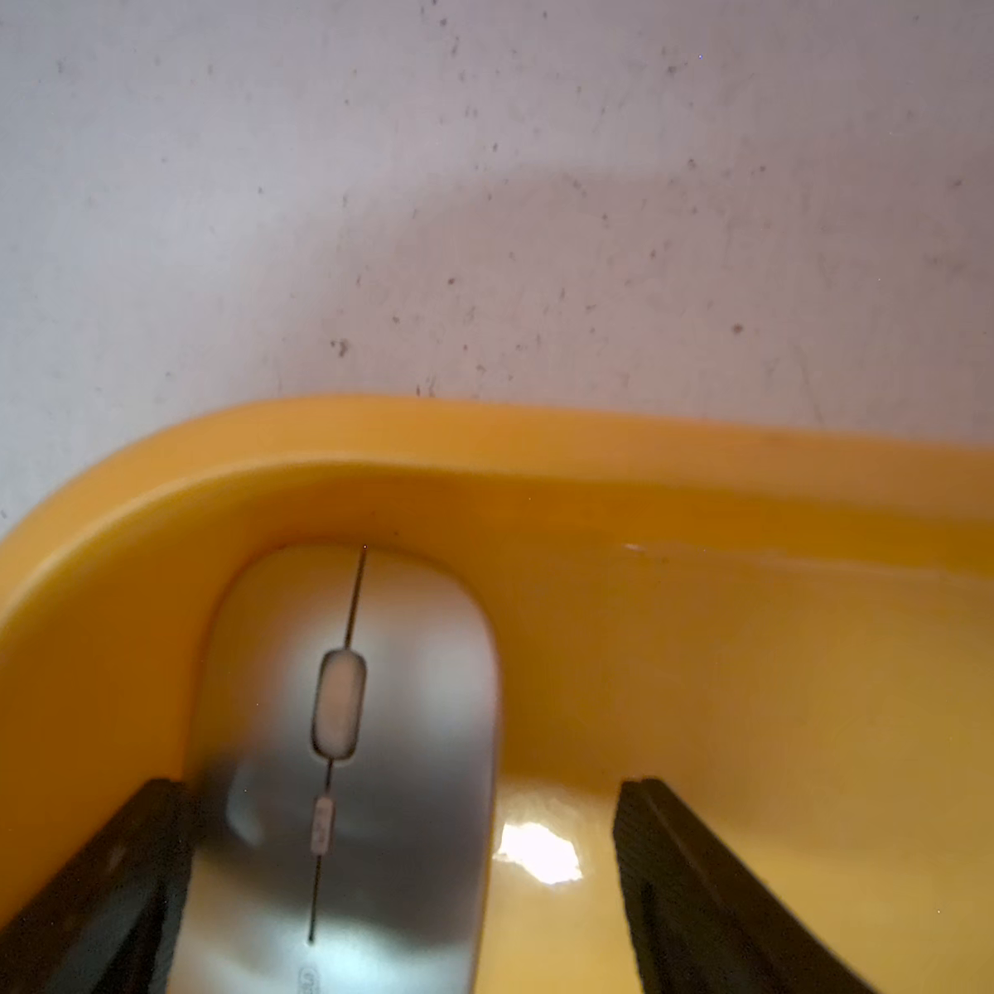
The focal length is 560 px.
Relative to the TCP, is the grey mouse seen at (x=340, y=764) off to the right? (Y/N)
N.

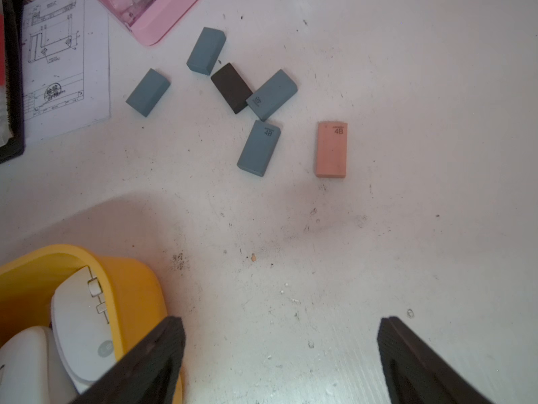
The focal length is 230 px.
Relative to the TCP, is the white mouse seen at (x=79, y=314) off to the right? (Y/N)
N.

